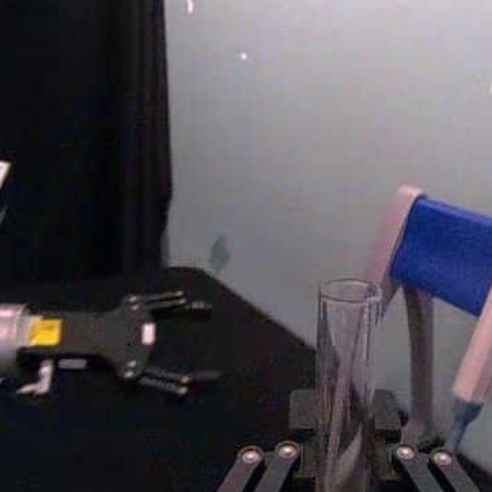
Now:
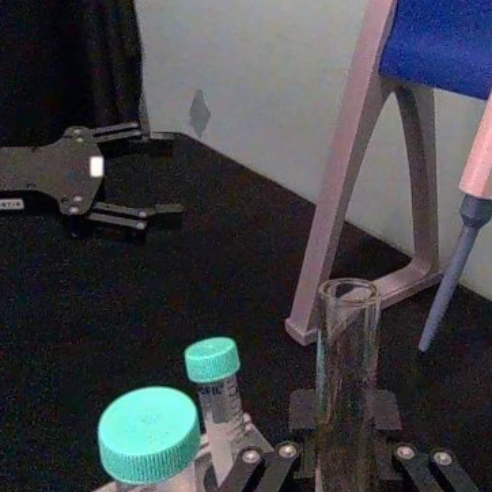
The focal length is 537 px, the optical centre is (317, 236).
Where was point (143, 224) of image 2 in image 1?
[184, 389]
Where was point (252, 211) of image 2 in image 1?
[264, 357]
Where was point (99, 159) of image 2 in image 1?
[151, 326]
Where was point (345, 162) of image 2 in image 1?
hidden
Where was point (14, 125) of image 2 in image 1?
[48, 250]
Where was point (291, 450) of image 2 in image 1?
on the gripper
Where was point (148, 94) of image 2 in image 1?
[173, 230]
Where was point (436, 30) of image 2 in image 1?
[438, 252]
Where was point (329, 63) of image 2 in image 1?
[343, 235]
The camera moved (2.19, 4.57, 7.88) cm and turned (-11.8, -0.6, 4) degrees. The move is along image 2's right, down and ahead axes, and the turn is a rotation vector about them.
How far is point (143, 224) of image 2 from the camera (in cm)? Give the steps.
In image 1: (184, 389)
Lens distortion: small
Without the rotation = (184, 389) rotated by (11.8, 0.6, -4) degrees = (202, 283)
Parallax in x = 202 - 143 = 59 px
Pixels from centre = 202 - 317 = -115 px
Depth = (focal length · move right - pixels from centre · move ahead) / parallax = (537 · 2.19 - (-115) · 7.88) / 59 = (1176.03 - (-906.2)) / 59 = 2082.23 / 59 = 35.3 cm
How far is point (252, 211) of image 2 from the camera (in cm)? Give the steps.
In image 1: (264, 357)
Lens distortion: small
Without the rotation = (264, 357) rotated by (11.8, 0.6, -4) degrees = (275, 248)
Parallax in y = 248 - 211 = 37 px
Pixels from centre = 248 - 236 = 12 px
Depth = (focal length · move down - pixels from centre · move ahead) / parallax = (537 · 4.57 - 12 · 7.88) / 37 = (2454.09 - 94.56) / 37 = 2359.53 / 37 = 63.8 cm
